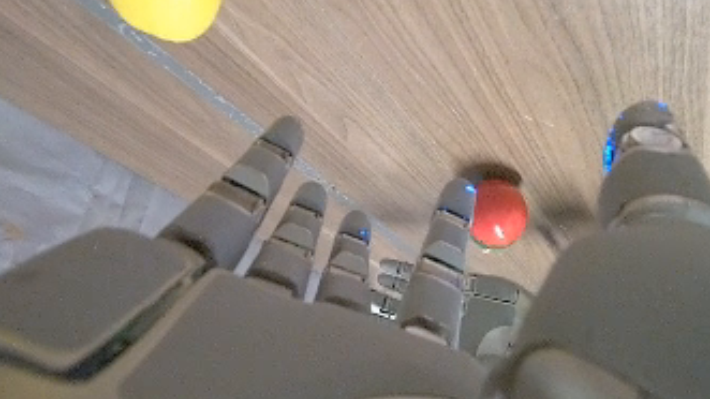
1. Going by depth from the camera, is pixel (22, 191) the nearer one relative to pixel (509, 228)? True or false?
False.
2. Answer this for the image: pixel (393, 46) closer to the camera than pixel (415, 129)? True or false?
True.
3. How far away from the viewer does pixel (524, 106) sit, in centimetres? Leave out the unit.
32.6
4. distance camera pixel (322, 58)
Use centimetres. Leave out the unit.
33.2
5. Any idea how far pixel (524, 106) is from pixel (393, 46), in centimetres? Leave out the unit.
10.0
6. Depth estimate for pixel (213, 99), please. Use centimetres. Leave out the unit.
41.6
